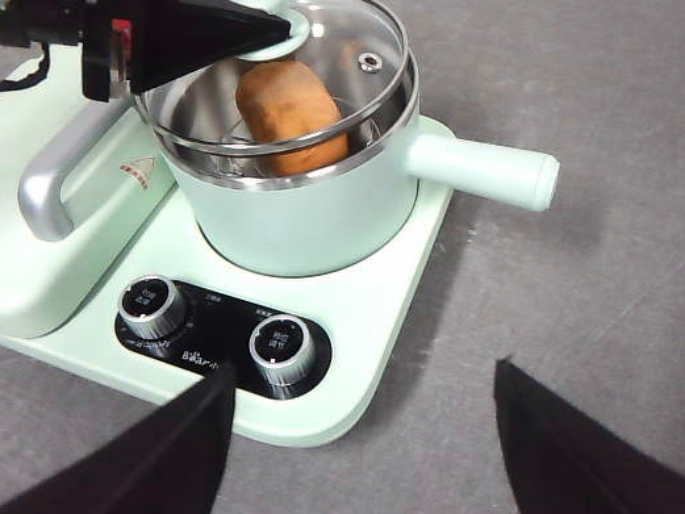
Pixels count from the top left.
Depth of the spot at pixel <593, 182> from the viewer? It's roughly 45.9 cm from the lens.
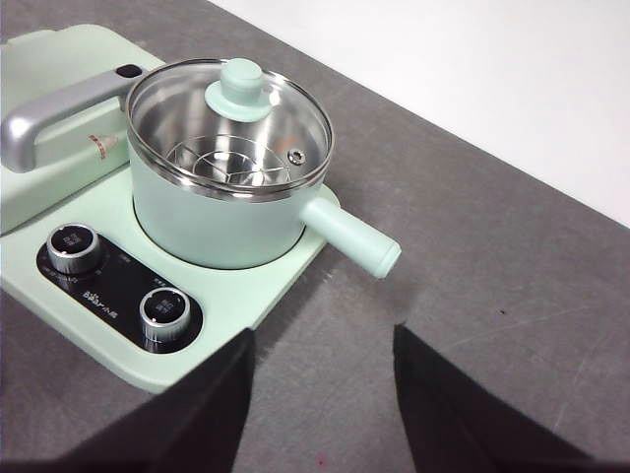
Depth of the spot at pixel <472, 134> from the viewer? It's roughly 70.7 cm from the lens.
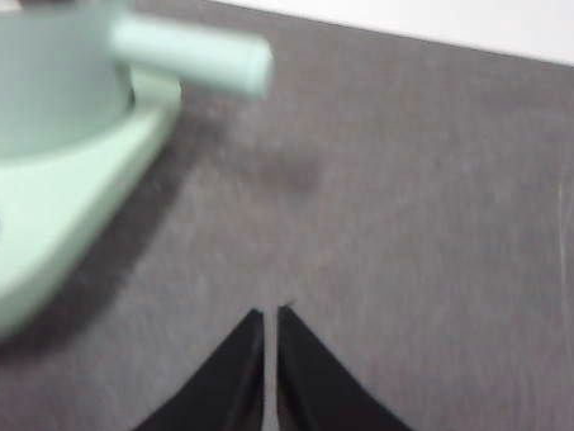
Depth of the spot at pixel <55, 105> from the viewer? It's roughly 28.3 cm from the lens.
